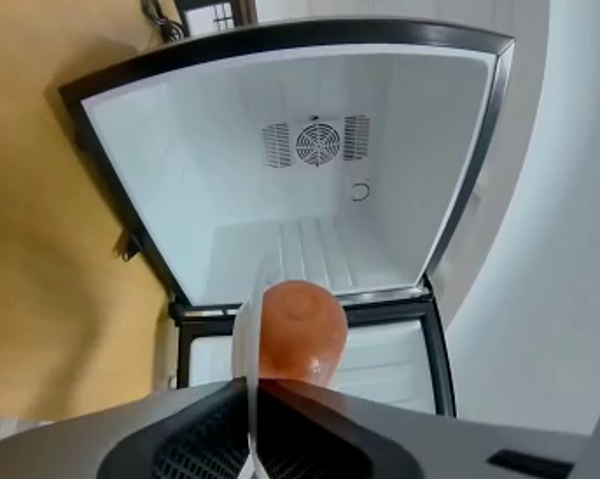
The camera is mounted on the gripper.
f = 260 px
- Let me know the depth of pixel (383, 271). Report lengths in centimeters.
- 50.3 centimeters
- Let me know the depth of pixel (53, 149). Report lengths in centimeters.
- 19.6 centimeters
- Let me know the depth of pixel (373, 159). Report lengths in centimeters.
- 53.8 centimeters
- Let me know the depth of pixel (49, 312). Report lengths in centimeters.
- 17.8 centimeters
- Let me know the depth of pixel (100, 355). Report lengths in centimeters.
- 24.0 centimeters
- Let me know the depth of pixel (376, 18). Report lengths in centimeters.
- 19.5 centimeters
